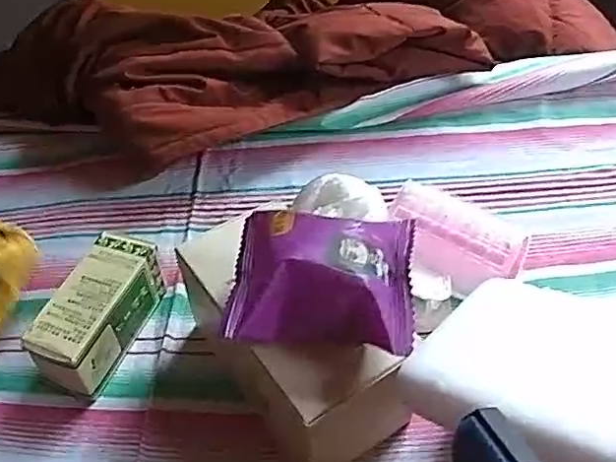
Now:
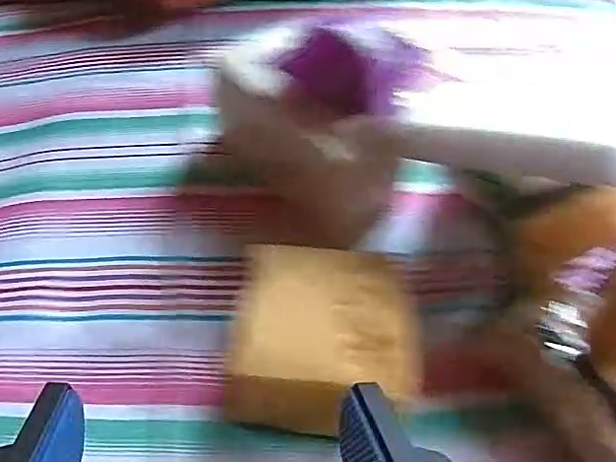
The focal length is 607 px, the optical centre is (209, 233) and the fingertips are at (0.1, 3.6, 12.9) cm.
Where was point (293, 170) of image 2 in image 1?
[268, 402]
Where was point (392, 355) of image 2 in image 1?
out of view
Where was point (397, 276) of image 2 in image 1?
out of view
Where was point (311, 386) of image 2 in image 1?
out of view
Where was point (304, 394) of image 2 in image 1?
out of view
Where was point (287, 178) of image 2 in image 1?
[264, 405]
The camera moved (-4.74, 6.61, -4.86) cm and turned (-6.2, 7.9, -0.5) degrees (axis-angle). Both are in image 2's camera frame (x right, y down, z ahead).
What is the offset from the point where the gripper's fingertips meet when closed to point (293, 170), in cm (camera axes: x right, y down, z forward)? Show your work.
Same point in image 1: (268, 402)
Lens distortion: small
Without the rotation = (268, 402) rotated by (6.2, -7.9, 0.5) degrees = (182, 333)
Shift in y = 333 - 170 = 163 px
Pixels from centre = 333 - 233 = 100 px
Depth = (focal length × move down - pixels from centre × move ahead) / shift = (607 × 6.61 - 100 × (-4.86)) / 163 = (4012.27 - (-486)) / 163 = 4498.27 / 163 = 27.6 cm
Right of the camera = (x - centre x) × depth / focal length = (293 - 209) × 27.6 / 607 = 3.8 cm
Down from the camera = (y - centre y) × depth / focal length = (170 - 233) × 27.6 / 607 = -2.9 cm
From the fingertips = (right, down, depth) - fingertips = (3.8, -2.9, 27.6) - (0.1, 3.6, 12.9) = (3.7, -6.5, 14.7) cm
Between the fingers? no
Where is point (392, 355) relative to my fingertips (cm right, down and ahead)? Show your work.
Same point in image 1: out of view, so can't triangulate
Depth by eye ≈ 19.6 cm
Right of the camera ≈ 6.2 cm
Down from the camera ≈ 4.1 cm
From the fingertips = (right, down, depth) - fingertips = (6.2, 4.1, 19.6) - (0.1, 3.6, 12.9) = (6.1, 0.5, 6.7) cm
Between the fingers? no
